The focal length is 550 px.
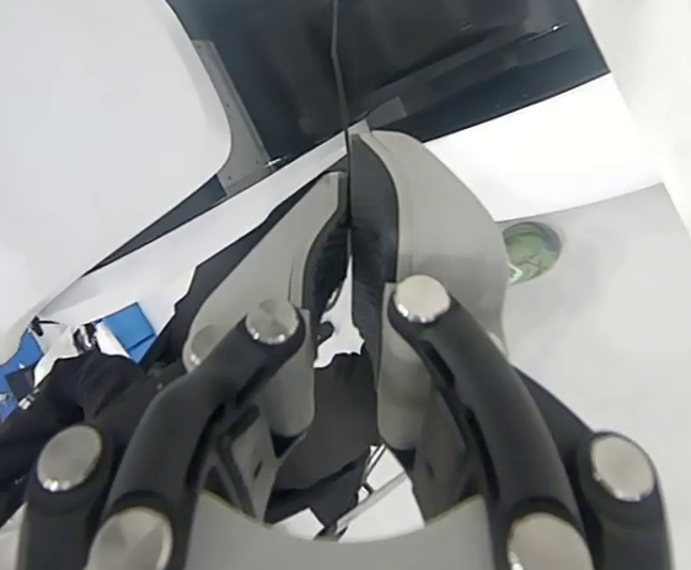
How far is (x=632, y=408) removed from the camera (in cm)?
122.9

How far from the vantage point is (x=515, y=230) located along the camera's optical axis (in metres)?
1.103

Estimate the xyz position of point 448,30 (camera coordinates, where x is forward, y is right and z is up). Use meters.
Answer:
(0.623, 0.127, 0.315)

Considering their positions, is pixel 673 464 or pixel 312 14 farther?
pixel 673 464

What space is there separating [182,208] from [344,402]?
0.728m

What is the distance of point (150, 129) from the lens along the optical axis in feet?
1.012

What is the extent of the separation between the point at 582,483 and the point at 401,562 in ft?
0.082

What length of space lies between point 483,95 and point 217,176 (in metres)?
0.398

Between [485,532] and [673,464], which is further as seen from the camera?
[673,464]

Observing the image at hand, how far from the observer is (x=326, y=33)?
62.6 centimetres

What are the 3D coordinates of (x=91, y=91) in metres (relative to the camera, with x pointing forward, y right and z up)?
(0.289, -0.142, 0.109)

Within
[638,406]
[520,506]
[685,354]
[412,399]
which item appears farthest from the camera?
[638,406]

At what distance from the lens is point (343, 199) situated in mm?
108

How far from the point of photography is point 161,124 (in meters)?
0.311

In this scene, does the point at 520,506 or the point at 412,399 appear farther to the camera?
the point at 412,399

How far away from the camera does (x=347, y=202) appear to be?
108mm

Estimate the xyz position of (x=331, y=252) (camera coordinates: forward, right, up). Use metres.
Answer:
(0.104, -0.003, 0.007)

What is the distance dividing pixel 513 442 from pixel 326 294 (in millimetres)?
42

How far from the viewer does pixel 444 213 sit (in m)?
0.096

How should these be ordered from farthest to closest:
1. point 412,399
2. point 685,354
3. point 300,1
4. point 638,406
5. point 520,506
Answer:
point 638,406
point 685,354
point 300,1
point 412,399
point 520,506

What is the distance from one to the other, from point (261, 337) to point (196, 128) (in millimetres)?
270

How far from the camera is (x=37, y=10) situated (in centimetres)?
27.3

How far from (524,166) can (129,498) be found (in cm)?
65.1
